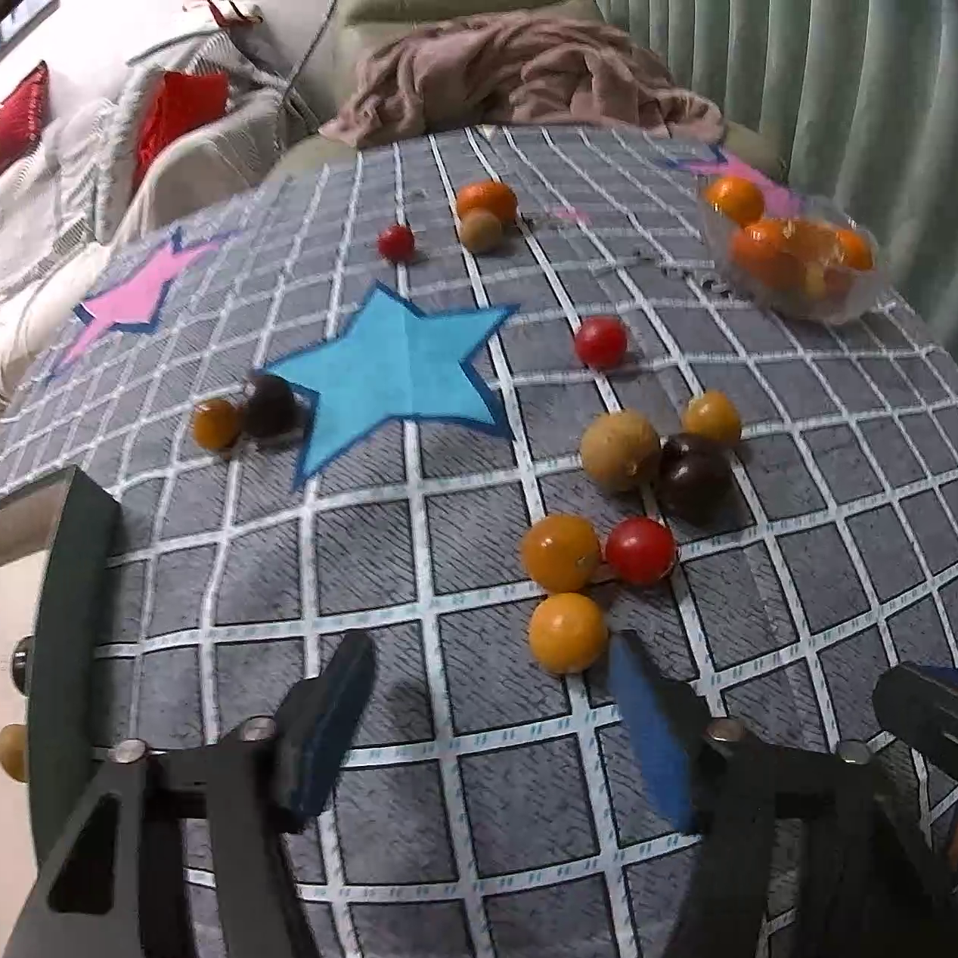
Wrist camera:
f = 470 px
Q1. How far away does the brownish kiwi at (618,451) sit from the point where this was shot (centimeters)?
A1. ~14.1cm.

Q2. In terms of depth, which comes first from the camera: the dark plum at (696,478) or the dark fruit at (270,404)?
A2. The dark plum.

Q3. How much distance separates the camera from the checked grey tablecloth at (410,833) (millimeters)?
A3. ~108mm.

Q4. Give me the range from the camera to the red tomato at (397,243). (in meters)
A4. ~0.235m.

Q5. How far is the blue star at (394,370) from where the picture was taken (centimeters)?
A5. ~19.5cm.

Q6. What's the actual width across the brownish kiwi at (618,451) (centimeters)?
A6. ~2.6cm.

